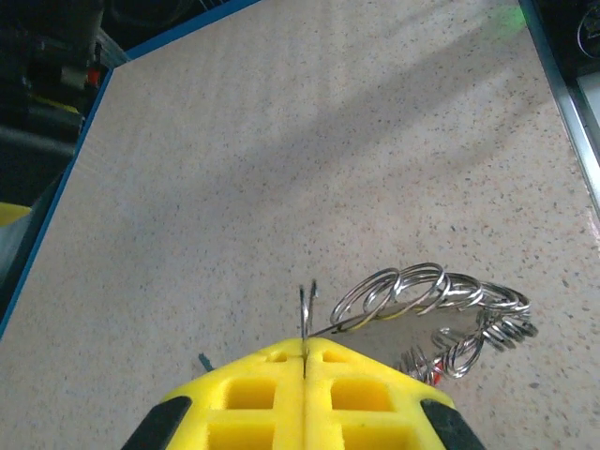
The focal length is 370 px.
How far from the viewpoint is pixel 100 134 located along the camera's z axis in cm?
65.7

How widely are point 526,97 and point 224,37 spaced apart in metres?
0.488

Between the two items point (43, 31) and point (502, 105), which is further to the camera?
point (502, 105)

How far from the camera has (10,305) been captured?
21.68 inches

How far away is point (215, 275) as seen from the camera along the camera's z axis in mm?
392

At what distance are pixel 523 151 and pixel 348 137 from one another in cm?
16.7

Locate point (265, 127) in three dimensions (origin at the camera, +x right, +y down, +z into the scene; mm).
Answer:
(-43, -123, 464)

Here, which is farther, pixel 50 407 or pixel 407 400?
pixel 50 407

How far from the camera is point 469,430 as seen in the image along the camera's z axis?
0.055m

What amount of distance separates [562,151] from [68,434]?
0.543 m

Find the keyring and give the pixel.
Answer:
[441, 301]

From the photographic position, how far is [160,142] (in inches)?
21.90

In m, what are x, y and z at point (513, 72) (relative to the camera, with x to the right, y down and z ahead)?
(0.202, -0.144, 0.342)

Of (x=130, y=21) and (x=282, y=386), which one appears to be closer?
(x=282, y=386)

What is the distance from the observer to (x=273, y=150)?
1.441ft

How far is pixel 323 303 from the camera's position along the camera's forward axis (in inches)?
12.73

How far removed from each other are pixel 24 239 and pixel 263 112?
1.503ft

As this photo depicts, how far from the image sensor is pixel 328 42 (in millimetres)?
485
